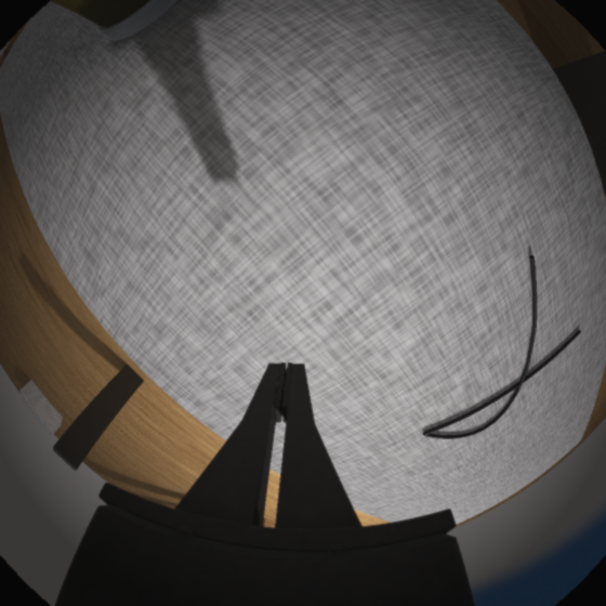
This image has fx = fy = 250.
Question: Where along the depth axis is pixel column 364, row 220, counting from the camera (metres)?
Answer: It's roughly 0.137m from the lens.

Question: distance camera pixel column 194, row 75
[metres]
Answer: Its depth is about 0.102m.

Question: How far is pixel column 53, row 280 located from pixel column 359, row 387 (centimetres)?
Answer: Straight line: 165.5cm.

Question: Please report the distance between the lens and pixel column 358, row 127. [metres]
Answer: 0.116m.

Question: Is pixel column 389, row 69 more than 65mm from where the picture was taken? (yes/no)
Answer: yes

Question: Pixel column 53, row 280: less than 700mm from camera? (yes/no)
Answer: no

